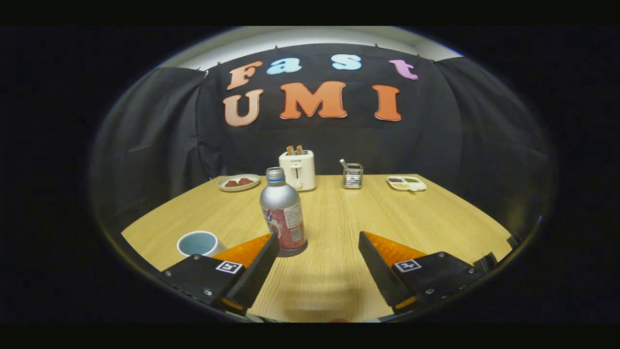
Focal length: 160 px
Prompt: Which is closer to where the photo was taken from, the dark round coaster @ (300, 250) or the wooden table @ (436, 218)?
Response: That's the dark round coaster.

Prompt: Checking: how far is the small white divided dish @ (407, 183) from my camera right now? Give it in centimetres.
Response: Somewhere near 58.0 cm.

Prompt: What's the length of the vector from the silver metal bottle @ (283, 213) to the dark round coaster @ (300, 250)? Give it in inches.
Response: They're about 4.3 in apart.

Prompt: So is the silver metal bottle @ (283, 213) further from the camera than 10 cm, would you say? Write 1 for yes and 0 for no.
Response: 1

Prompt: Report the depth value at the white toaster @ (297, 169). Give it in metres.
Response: Around 0.621 m.

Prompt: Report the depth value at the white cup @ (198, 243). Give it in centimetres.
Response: Looks like 16.9 cm.

